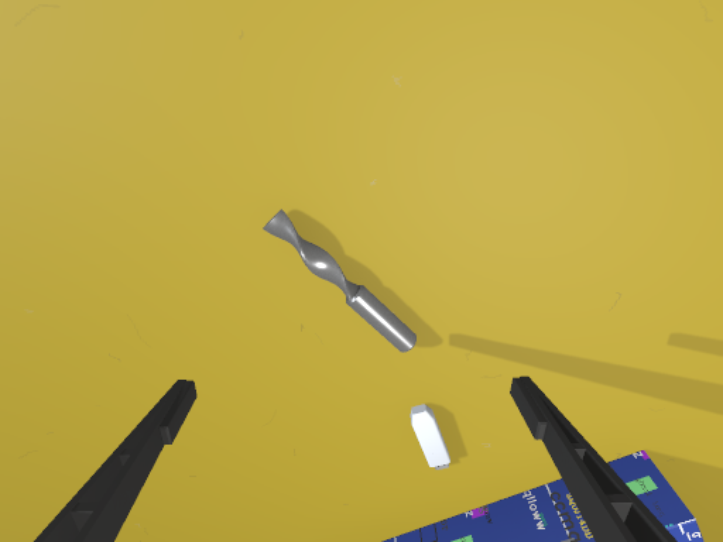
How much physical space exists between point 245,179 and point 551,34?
0.398ft

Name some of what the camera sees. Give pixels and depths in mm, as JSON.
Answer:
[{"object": "plug", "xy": [429, 436], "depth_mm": 208}]

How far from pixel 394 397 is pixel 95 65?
0.628ft

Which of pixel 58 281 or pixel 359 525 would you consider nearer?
pixel 58 281

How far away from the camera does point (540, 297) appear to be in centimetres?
17.9

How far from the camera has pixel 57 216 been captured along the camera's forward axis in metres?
0.16

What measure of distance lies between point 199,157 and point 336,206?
0.184 feet

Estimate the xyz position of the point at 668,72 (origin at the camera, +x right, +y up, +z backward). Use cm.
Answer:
(10.8, 7.0, -13.7)

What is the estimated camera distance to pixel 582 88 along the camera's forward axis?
140 mm

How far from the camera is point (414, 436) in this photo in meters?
0.22

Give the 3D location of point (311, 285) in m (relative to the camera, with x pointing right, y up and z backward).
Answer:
(-0.023, -0.007, -0.176)

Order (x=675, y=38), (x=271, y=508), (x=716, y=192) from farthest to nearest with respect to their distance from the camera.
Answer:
1. (x=271, y=508)
2. (x=716, y=192)
3. (x=675, y=38)

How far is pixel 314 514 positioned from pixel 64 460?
15.4 cm

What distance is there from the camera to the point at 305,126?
14.6 centimetres

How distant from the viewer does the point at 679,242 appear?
0.546 ft

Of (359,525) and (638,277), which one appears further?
(359,525)

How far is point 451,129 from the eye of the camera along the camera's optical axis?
0.15 meters

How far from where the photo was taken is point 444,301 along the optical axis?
18.0 cm
